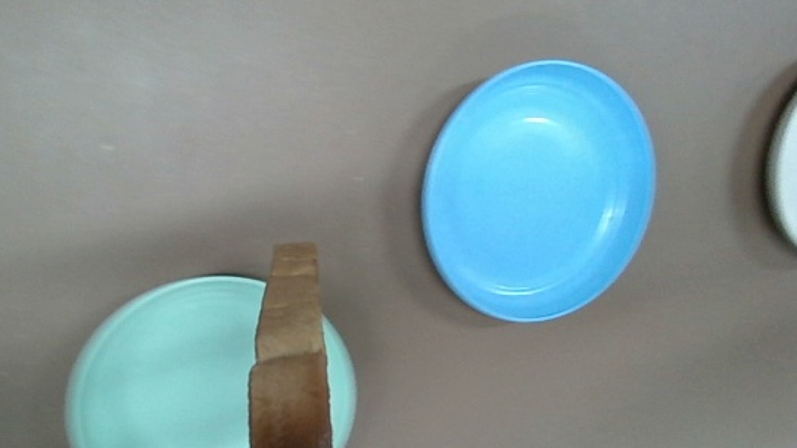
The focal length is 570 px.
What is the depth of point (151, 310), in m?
0.400
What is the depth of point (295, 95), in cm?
39.8
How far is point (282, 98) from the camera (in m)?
0.396
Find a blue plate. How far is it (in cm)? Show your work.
Pixel: (539, 182)
Opposite edges: (539, 62), (539, 320)
Apparent size = 320 − 62 = 258 px
Actual size ≈ 19.8 cm
Depth = focal length × actual size / apparent size = 570 × 19.8 / 258 = 43.7 cm
